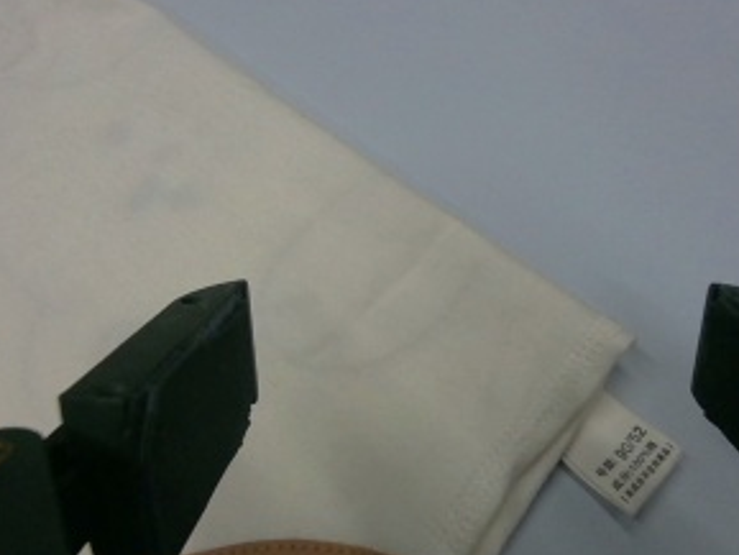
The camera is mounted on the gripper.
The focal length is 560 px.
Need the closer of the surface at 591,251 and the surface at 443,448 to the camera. The surface at 443,448
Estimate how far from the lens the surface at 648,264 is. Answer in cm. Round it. Approximately 14 cm
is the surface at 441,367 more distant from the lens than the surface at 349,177 No
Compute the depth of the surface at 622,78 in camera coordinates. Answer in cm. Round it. Approximately 18 cm
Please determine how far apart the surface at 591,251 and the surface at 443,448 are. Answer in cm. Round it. Approximately 7 cm
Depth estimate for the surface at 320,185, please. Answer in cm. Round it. Approximately 17 cm
